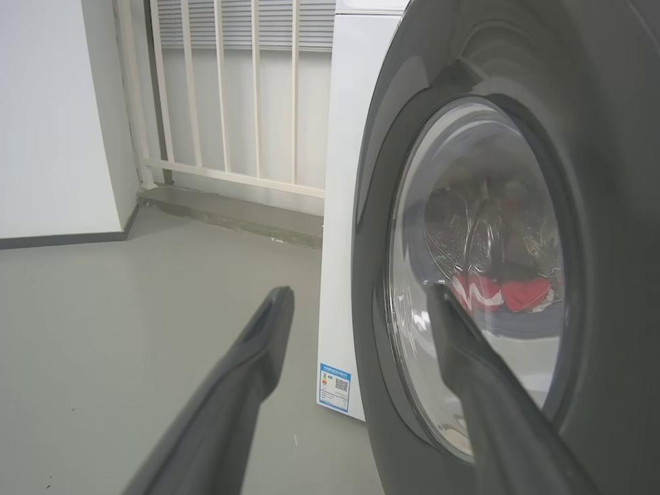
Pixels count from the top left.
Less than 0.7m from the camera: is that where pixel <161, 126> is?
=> Nope.
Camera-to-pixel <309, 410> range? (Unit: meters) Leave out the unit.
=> 0.72
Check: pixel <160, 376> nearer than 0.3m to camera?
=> Nope.
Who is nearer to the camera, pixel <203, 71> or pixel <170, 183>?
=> pixel <203, 71>
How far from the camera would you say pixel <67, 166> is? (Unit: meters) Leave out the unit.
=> 1.32
